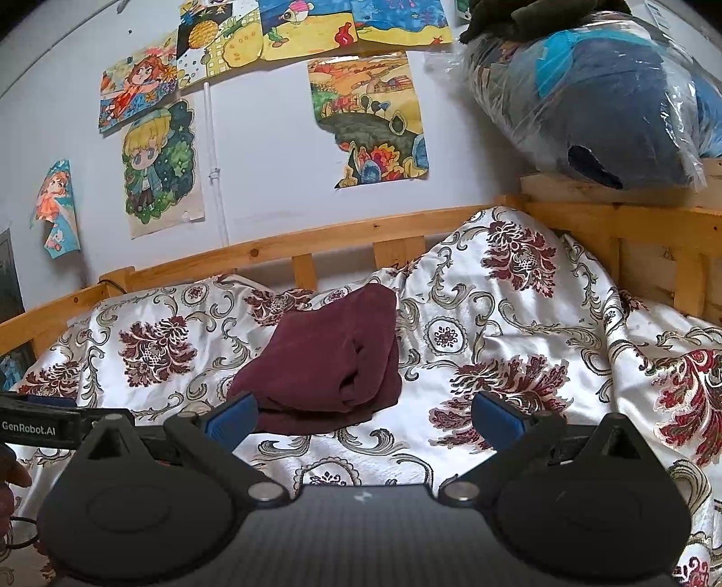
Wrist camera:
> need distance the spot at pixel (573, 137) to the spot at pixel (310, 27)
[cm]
71.9 cm
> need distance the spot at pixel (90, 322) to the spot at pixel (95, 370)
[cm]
14.9 cm
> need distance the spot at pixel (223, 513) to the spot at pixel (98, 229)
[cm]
110.5 cm
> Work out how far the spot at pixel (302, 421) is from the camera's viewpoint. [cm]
36.9 cm
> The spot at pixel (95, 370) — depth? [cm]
41.4 cm
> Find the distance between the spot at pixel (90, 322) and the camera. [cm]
49.8 cm
